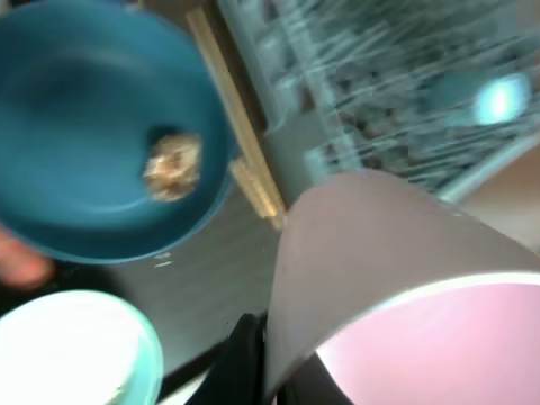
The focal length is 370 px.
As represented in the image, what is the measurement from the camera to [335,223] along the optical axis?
9.3 centimetres

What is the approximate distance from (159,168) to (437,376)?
0.866ft

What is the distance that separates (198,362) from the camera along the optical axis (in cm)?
32.9

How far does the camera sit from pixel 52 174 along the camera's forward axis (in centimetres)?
28.7

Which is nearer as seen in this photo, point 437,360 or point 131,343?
point 437,360

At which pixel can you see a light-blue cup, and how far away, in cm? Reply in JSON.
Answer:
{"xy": [501, 99], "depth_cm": 42.5}

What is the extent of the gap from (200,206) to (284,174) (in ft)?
0.353

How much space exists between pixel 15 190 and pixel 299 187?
9.59 inches

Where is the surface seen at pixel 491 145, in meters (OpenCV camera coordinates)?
(0.344, -0.088, 0.568)

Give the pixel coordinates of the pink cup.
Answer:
(444, 304)

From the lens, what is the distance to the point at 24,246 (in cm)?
25.2

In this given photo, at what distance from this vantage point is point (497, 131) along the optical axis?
22.65 inches

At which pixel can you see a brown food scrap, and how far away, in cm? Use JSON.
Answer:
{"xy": [172, 164], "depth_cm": 31.6}

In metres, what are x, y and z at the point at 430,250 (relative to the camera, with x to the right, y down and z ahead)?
(0.028, 0.008, 0.063)

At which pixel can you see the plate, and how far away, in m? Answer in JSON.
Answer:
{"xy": [63, 113], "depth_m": 0.296}

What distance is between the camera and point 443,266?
2.30 inches

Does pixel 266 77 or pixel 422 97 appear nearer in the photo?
pixel 266 77

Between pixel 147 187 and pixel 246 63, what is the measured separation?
0.156m

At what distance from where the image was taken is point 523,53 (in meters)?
0.574

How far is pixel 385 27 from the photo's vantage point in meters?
0.483

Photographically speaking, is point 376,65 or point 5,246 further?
point 376,65
